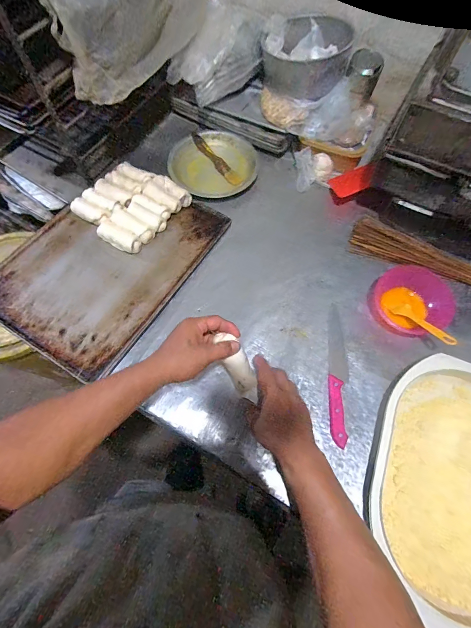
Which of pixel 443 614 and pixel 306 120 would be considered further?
pixel 306 120

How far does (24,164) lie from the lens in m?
0.861

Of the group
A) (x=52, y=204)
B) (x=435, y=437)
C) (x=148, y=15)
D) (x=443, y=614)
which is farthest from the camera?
(x=52, y=204)

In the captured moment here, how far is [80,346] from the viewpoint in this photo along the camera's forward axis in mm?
577

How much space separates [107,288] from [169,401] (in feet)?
0.871

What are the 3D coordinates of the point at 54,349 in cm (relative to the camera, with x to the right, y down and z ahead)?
(-33.2, 6.6, 57.4)

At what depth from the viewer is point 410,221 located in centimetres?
64.2

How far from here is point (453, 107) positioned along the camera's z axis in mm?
437

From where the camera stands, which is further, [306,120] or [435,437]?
[306,120]

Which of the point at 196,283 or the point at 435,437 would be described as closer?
the point at 435,437

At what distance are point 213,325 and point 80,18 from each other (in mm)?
520

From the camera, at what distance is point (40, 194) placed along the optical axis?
83.8cm

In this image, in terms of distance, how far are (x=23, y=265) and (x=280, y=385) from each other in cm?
56.7

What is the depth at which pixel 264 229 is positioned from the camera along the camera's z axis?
0.721 metres

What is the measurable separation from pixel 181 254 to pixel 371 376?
1.483 ft

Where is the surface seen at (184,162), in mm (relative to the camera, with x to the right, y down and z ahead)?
(-124, -367, 757)

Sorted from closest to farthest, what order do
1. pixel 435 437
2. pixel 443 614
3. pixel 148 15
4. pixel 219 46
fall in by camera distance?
pixel 443 614 < pixel 435 437 < pixel 148 15 < pixel 219 46

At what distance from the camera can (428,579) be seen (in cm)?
44.5

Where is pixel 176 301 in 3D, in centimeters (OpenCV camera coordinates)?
(-11.9, -2.6, 63.4)

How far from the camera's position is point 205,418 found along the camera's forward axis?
0.545 metres

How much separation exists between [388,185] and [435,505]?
568mm

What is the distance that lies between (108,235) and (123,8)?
1.259 ft

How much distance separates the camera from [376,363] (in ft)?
1.949
